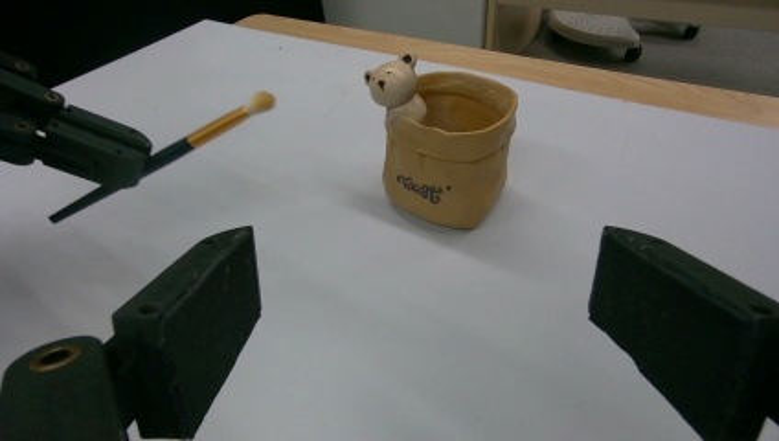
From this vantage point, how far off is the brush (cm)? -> Its depth is about 18.7 cm.
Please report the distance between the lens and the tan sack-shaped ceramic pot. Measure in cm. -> Roughly 21.9 cm.
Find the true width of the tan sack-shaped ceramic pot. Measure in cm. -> It measures about 7.0 cm.
